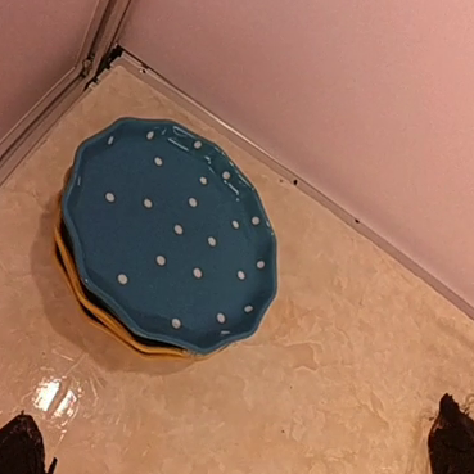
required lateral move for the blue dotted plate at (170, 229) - left
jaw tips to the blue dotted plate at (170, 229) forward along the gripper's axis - 0.253 metres
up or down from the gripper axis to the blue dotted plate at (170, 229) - down
